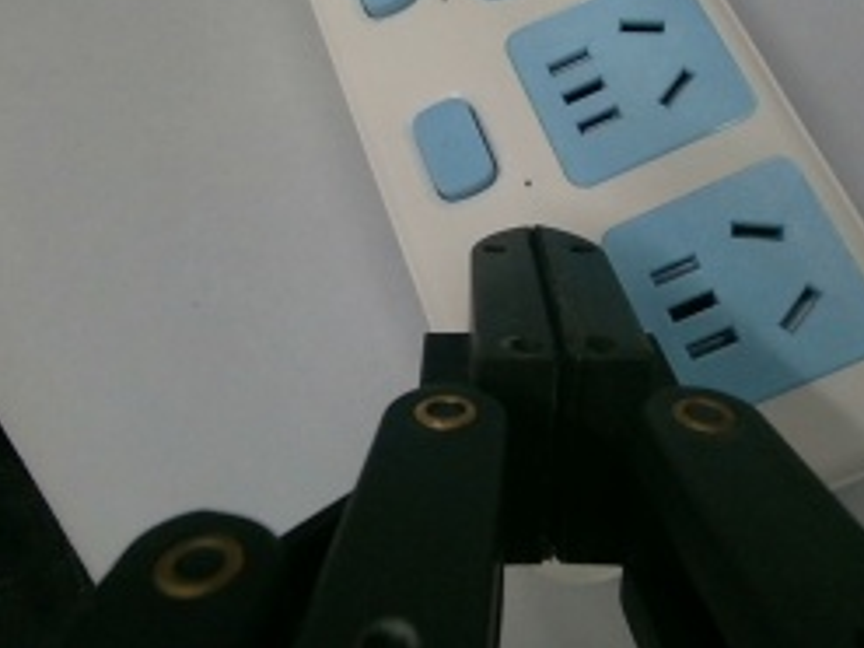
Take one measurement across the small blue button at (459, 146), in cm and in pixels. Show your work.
True span ≈ 1.1 cm
Opposite edges: (423, 162), (481, 137)
Apparent span = √((481 - 423)² + (162 - 137)²) = 63 px
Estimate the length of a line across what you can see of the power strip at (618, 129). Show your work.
True span ≈ 7.0 cm
Opposite edges: (407, 260), (752, 47)
Apparent span = √((752 - 407)² + (260 - 47)²) = 405 px
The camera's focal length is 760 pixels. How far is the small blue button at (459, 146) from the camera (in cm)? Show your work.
Distance from the camera = focal length × true span / apparent span = 760 × 1.1 / 63 = 13.3 cm
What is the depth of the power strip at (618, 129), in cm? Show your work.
Distance from the camera = focal length × true span / apparent span = 760 × 7.0 / 405 = 13.1 cm
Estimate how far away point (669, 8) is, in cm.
13.4
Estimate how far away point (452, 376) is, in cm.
8.4
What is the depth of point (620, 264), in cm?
12.4
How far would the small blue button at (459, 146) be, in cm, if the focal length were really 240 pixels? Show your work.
Distance from the camera = focal length × true span / apparent span = 240 × 1.1 / 63 = 4.2 cm
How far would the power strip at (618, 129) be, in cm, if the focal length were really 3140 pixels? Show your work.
Distance from the camera = focal length × true span / apparent span = 3140 × 7.0 / 405 = 54.3 cm
